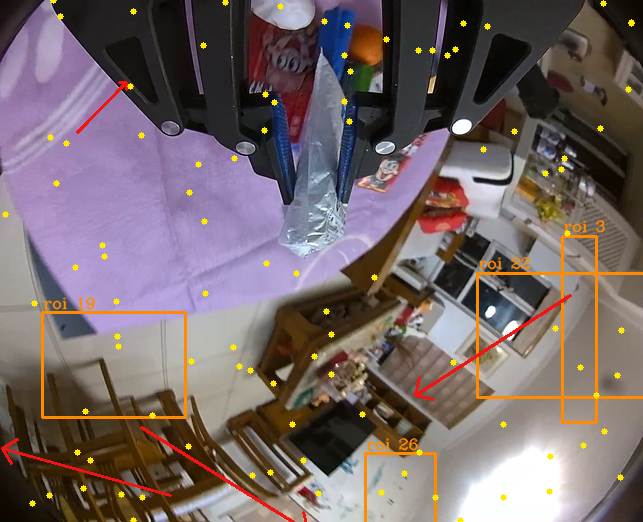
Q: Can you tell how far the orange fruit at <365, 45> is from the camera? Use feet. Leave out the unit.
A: 0.5
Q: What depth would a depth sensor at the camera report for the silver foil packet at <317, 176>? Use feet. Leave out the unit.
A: 0.3
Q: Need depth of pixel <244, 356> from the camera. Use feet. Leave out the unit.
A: 5.8
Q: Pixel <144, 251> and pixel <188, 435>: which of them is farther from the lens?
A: pixel <188, 435>
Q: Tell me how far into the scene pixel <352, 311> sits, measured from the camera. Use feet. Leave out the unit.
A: 7.4
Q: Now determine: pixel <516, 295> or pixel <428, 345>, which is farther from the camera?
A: pixel <428, 345>
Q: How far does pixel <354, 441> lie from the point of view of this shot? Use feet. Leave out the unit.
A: 8.7
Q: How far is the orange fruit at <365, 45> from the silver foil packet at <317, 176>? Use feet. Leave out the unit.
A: 0.5
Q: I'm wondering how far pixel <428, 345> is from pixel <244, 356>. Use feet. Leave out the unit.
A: 9.4
